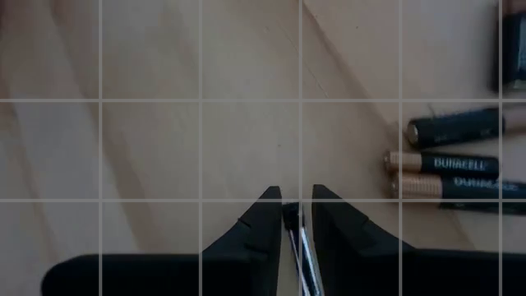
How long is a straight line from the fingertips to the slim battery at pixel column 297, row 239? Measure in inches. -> 1.0 inches
